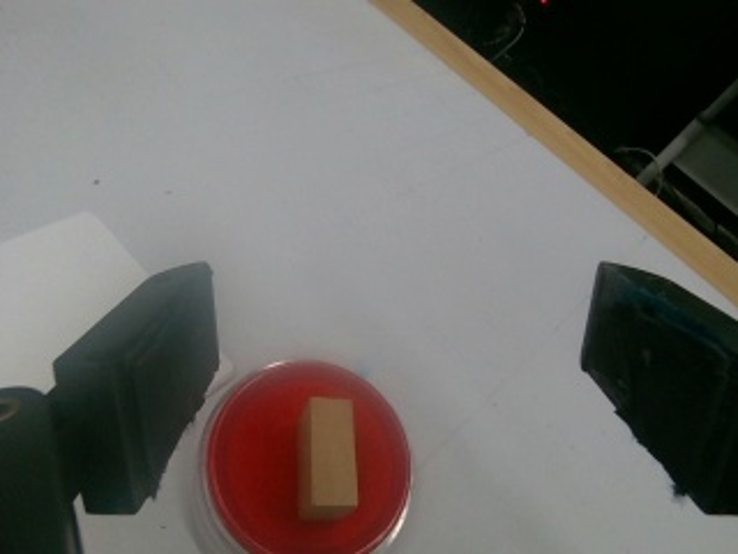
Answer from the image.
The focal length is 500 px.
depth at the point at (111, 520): 16.2 centimetres
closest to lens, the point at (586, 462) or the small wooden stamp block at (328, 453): the small wooden stamp block at (328, 453)
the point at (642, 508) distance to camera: 23.1 centimetres
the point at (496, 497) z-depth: 21.0 centimetres
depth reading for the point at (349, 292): 25.1 centimetres
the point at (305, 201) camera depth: 27.9 centimetres
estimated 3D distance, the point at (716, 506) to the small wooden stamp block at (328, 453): 11.3 centimetres
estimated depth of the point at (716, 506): 6.9 centimetres
